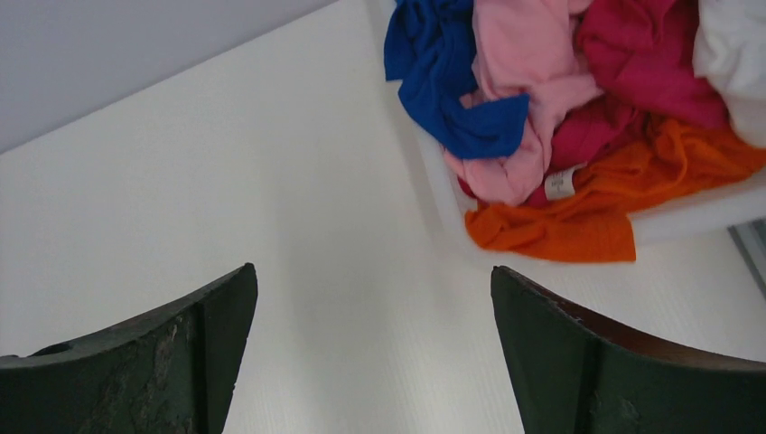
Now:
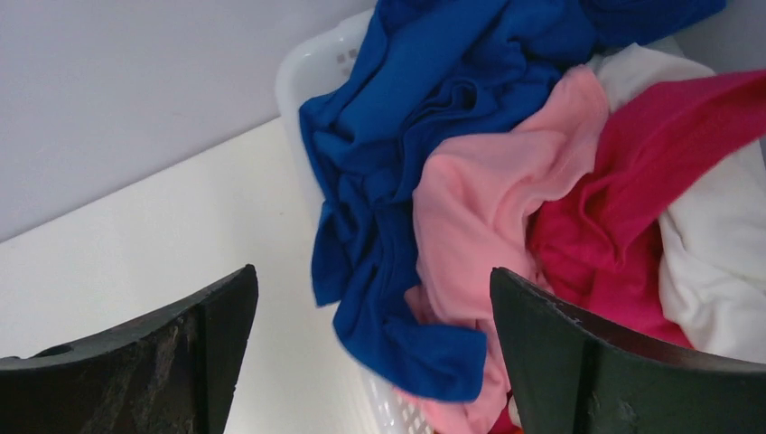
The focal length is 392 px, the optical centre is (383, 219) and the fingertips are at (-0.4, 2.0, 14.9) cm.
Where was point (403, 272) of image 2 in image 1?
[460, 61]
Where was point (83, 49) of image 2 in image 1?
out of view
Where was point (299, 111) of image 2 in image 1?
out of view
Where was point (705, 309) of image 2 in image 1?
[732, 55]
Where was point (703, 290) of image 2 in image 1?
[732, 37]
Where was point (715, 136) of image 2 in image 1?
out of view
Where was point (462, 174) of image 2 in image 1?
out of view
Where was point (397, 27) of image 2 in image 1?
out of view
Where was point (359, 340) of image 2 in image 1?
[418, 102]
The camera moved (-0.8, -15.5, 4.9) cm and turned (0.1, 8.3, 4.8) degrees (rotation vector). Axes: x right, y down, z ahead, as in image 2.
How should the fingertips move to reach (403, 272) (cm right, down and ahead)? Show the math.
Same point in image 1: (460, 61)
Lens distortion: small
With the camera's turn undone = (460, 61) rotated by (-0.1, -8.3, -4.8) degrees = (389, 61)
Disparity in y = 61 - 272 = -211 px
Pixels from centre = 61 - 219 = -158 px
Depth = (focal length * move down - pixels from centre * move ahead) / disparity = (392 * (-15.5) - (-158) * 4.9) / (-211) = (-6076 - (-774.2)) / (-211) = -5301.8 / (-211) = 25.1 cm
Right of the camera = (x - centre x) * depth / focal length = (403 - 383) * 25.1 / 392 = 1.3 cm
Down from the camera = (y - centre y) * depth / focal length = (272 - 219) * 25.1 / 392 = 3.4 cm
Offset = (right, down, depth) - fingertips = (1.3, 3.4, 25.1) - (-0.4, 2.0, 14.9) = (1.7, 1.4, 10.2) cm
Between the fingers? no
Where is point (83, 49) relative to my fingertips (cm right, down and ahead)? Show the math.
Same point in image 1: out of view, so can't triangulate
Depth by eye ≈ 25.4 cm
Right of the camera ≈ -19.8 cm
Down from the camera ≈ -11.2 cm
Offset = (right, down, depth) - fingertips = (-19.8, -11.2, 25.4) - (-0.4, 2.0, 14.9) = (-19.4, -13.2, 10.5) cm
Between the fingers? no
